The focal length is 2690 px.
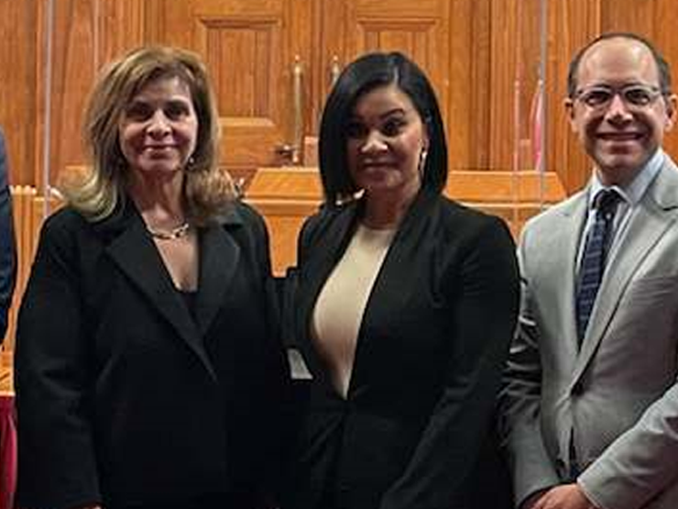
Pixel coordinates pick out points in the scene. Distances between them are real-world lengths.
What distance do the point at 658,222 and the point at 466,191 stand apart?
3.45 m

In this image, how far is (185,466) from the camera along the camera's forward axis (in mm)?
3235

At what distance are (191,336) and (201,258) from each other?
0.11 m

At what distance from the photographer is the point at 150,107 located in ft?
10.7

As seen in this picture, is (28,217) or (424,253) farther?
(28,217)

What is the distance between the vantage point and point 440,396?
10.6ft

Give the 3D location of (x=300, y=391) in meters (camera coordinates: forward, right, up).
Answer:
(3.35, -0.05, -0.17)

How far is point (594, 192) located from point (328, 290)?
0.35m

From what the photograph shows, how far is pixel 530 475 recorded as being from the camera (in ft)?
10.7

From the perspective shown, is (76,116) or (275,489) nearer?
(275,489)

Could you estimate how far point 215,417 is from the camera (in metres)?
3.25

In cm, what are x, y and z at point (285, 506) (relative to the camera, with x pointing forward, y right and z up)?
(334, -7, -31)

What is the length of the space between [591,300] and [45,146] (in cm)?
109

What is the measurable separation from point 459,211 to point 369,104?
168mm

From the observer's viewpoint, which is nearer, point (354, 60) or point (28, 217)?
point (354, 60)

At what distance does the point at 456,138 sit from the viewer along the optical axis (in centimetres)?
961

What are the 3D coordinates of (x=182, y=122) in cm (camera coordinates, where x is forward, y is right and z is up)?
(325, -19, 16)

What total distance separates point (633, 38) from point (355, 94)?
353 mm

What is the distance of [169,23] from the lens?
927 cm

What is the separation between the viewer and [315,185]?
5.08 meters

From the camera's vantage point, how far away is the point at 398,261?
10.6ft
